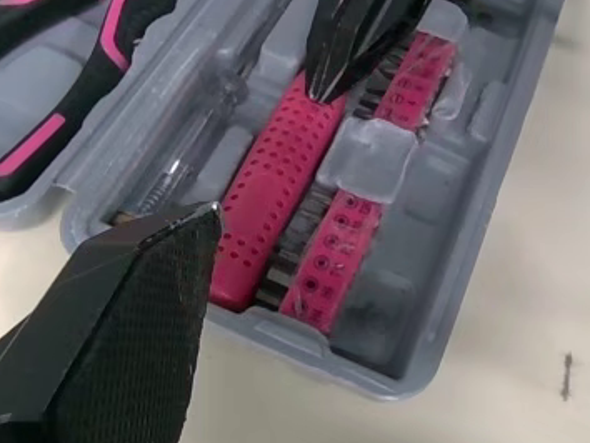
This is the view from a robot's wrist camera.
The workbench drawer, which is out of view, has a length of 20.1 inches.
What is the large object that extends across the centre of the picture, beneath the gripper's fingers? A grey plastic tool case.
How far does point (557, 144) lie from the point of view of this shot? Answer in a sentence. From the lens, point (557, 144) is about 0.248 m away.
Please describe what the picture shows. Two black gripper fingers are positioned over an open grey plastic case containing a pink perforated handle and a pink strip holding small metal pieces, with black and pink handles at the upper left, all on a pale surface.
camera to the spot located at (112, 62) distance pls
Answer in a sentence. In camera coordinates, the spot located at (112, 62) has a depth of 0.226 m.
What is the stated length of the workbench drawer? 20.1 inches.
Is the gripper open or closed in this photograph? The gripper is open.
